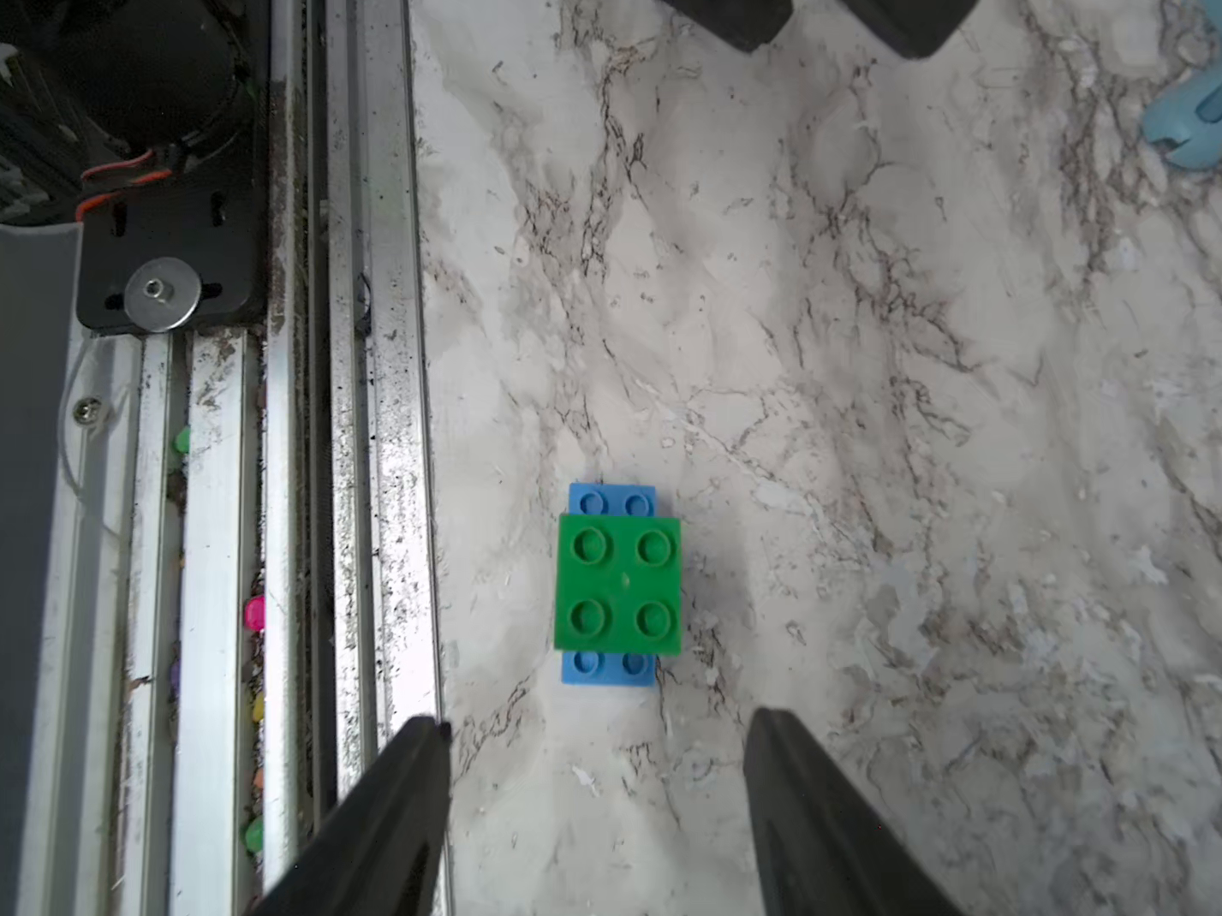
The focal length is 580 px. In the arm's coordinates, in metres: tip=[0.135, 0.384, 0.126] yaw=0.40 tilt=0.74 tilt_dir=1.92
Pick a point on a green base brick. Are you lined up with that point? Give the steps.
Green base brick: at (616, 553)
Spot straight below the gripper: (573, 675)
Offset right in the image: about 0.010 m
Offset up in the image: about 0.034 m
Image right, in the arm's axes = (cos(yaw), sin(yaw)) = (cos(0.40), sin(0.40)) = (0.921, 0.389)
Image up, in the arm's axes = (-sin(yaw), cos(yaw)) = (-0.389, 0.921)
Move = offset right * image right + offset up * image up = 0.010 * (0.921, 0.389) + 0.034 * (-0.389, 0.921) = (-0.004, 0.035) m
New position = tip + move = (0.135, 0.384) + (-0.004, 0.035) = (0.131, 0.419) m
Length of the move = sqrt((-0.004)^2 + 0.035^2) = 0.035 m
Lined up (within 0.02 m)? 0.035 >= 0.02, so no
